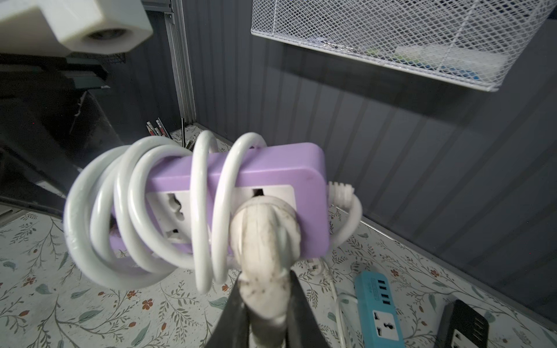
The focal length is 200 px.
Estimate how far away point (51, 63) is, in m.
0.122
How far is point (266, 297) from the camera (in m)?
0.069
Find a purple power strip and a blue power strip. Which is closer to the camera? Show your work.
Purple power strip: pixel (291, 164), depth ≈ 8.4 cm
Blue power strip: pixel (381, 331), depth ≈ 30.7 cm
Depths: 8.4 < 30.7
Closer to the camera: purple power strip
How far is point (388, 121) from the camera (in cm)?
42.0
